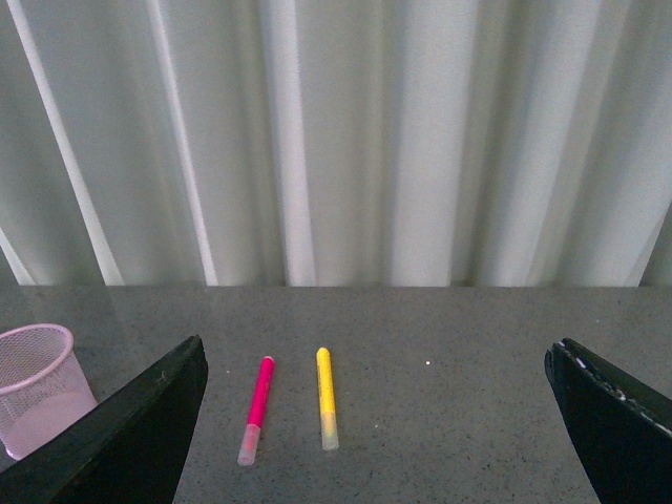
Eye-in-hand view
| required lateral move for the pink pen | left |
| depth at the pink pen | 43.4 centimetres |
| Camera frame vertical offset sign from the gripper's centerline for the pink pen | down |
